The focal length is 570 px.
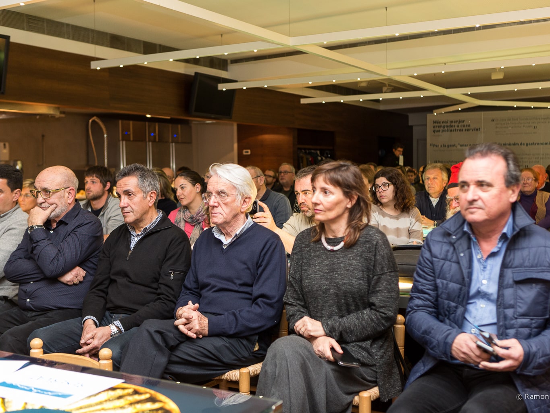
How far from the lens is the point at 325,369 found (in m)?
2.24

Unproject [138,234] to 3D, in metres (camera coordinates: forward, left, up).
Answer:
(3.15, 0.75, -0.15)

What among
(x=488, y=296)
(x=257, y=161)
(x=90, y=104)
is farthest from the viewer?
(x=257, y=161)

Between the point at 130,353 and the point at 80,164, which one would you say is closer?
the point at 130,353

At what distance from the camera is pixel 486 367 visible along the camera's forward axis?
191cm

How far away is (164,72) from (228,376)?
25.5 ft

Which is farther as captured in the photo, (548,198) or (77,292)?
(548,198)

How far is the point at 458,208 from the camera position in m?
4.11

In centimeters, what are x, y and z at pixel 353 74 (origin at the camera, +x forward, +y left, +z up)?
(869, -119, 201)

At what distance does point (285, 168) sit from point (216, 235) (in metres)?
5.53

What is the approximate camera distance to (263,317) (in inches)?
102

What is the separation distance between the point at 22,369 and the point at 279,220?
3636 mm

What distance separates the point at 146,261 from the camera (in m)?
3.01

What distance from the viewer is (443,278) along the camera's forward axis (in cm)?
213

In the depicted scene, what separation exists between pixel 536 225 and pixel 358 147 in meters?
13.0

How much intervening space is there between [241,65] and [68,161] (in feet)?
12.3

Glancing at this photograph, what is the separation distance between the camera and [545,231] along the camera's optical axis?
6.69 ft

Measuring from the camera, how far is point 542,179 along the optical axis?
7.81m

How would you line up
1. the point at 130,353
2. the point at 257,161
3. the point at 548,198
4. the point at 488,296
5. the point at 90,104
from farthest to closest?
the point at 257,161 > the point at 90,104 > the point at 548,198 > the point at 130,353 > the point at 488,296

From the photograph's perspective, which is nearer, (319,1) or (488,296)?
(488,296)

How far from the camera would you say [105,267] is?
317cm

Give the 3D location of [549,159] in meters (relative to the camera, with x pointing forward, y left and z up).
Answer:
(12.57, -6.09, 1.04)

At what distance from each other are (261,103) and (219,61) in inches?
49.9
